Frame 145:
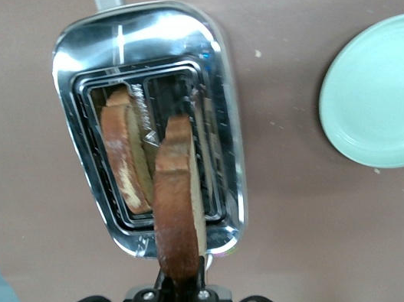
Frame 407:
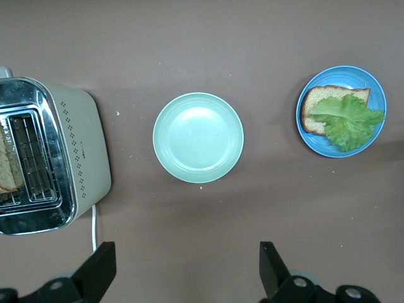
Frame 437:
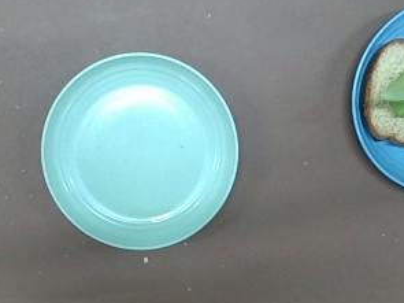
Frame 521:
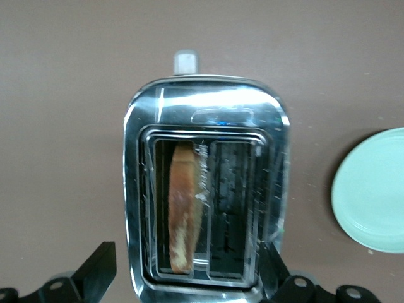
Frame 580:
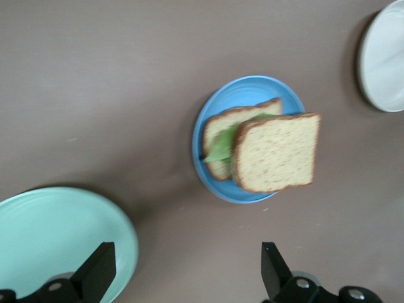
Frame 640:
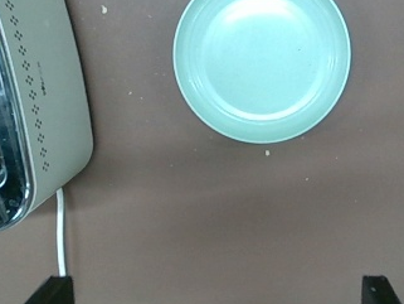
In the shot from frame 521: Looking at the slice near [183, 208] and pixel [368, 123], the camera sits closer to the slice near [183, 208].
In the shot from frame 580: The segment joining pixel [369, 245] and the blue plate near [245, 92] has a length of 0.493 meters.
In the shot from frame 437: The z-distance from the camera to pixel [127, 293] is 0.568 meters.
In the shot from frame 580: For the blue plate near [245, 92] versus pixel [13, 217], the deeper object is the blue plate near [245, 92].
